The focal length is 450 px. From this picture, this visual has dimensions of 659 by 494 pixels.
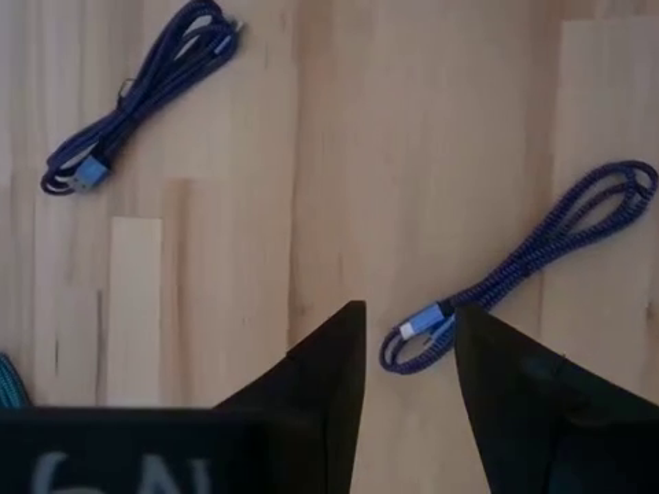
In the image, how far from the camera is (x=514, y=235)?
0.716ft

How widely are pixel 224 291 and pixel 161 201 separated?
0.073 metres

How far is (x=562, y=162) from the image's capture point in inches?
8.24

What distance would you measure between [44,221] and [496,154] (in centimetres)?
30.7

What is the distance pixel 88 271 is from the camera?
0.319m

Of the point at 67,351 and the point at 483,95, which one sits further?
the point at 67,351

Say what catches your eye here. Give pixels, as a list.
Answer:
- blue-purple cable (538,247)

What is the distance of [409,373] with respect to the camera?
0.766ft

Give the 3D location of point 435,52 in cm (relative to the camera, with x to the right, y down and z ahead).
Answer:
(5.6, -10.3, 23.1)

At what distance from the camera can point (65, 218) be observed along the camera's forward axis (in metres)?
0.326

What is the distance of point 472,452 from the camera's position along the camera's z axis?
0.228 metres

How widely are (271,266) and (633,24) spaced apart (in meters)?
0.226

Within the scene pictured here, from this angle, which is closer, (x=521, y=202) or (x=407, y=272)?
(x=521, y=202)

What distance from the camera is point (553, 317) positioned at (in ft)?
0.695

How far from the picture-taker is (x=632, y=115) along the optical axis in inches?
7.78

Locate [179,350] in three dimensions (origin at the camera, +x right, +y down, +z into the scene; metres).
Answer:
(-0.095, 0.066, 0.294)

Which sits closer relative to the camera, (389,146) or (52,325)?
(389,146)

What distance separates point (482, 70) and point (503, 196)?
6.6 cm
